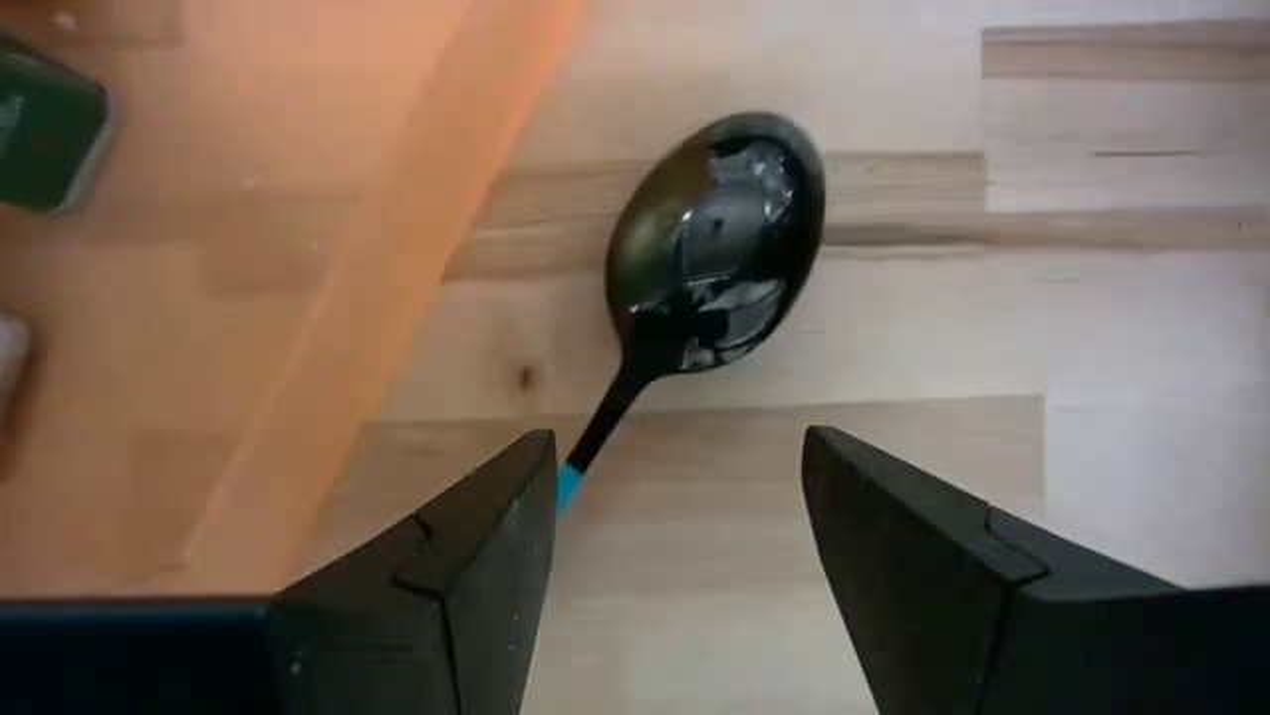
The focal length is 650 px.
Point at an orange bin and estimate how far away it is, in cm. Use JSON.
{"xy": [298, 239], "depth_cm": 14.9}
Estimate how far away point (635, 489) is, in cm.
15.4
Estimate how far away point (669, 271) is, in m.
0.135
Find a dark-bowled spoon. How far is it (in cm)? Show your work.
Pixel: (705, 229)
Endpoints: (608, 250), (723, 365)
Size in pixels = √((723 - 608)² + (365 - 250)²) = 163 px
Actual size ≈ 3.5 cm
Distance = focal length · actual size / size in pixels = 650 · 3.5 / 163 = 14.0 cm
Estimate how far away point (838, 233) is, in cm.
15.3
